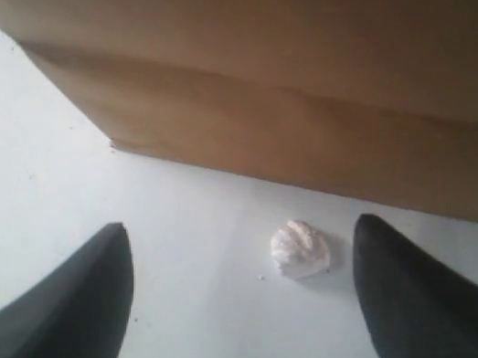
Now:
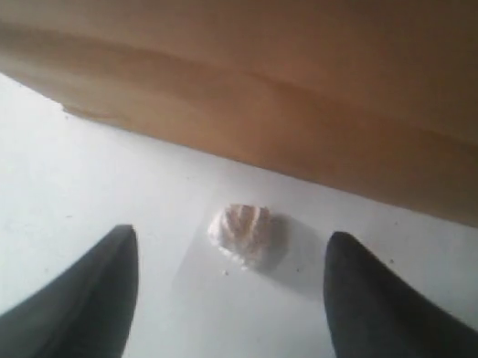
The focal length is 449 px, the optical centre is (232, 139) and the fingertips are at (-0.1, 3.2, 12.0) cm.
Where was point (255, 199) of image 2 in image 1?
[294, 217]
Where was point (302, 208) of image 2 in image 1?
[343, 223]
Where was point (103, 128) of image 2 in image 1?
[144, 159]
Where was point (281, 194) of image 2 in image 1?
[317, 210]
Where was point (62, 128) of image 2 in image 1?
[108, 161]
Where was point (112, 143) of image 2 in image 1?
[155, 173]
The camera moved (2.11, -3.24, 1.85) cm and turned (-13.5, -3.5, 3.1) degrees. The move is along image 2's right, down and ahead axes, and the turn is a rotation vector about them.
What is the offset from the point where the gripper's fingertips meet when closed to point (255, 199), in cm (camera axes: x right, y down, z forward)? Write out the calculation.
Match in image 1: (294, 217)
Lens distortion: small
Corrected for the turn = (294, 217) rotated by (13.5, 3.5, -3.1) degrees = (323, 106)
Shift in y = 106 − 199 = -93 px
Pixels from centre = 106 − 139 = -33 px
Depth = (focal length × move down − pixels from centre × move ahead) / shift = (449 × (-3.24) − (-33) × 1.85) / (-93) = (-1454.76 − (-61.05)) / (-93) = -1393.71 / (-93) = 15.0 cm
Right of the camera = (x − centre x) × depth / focal length = (255 − 232) × 15.0 / 449 = 0.8 cm
Down from the camera = (y − centre y) × depth / focal length = (199 − 139) × 15.0 / 449 = 2.0 cm
From the fingertips = (right, down, depth) − fingertips = (0.8, 2.0, 15.0) − (-0.1, 3.2, 12.0) = (0.9, -1.2, 3.0) cm
Between the fingers? no
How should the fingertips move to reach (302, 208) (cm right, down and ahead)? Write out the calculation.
Match in image 1: (343, 223)
Lens distortion: small
Corrected for the turn = (343, 223) rotated by (13.5, 3.5, -3.1) degrees = (372, 110)
Shift in y = 110 − 208 = -98 px
Pixels from centre = 110 − 139 = -29 px
Depth = (focal length × move down − pixels from centre × move ahead) / shift = (449 × (-3.24) − (-29) × 1.85) / (-98) = (-1454.76 − (-53.65)) / (-98) = -1401.11 / (-98) = 14.3 cm
Right of the camera = (x − centre x) × depth / focal length = (302 − 232) × 14.3 / 449 = 2.2 cm
Down from the camera = (y − centre y) × depth / focal length = (208 − 139) × 14.3 / 449 = 2.2 cm
From the fingertips = (right, down, depth) − fingertips = (2.2, 2.2, 14.3) − (-0.1, 3.2, 12.0) = (2.3, -1.0, 2.3) cm
Between the fingers? no
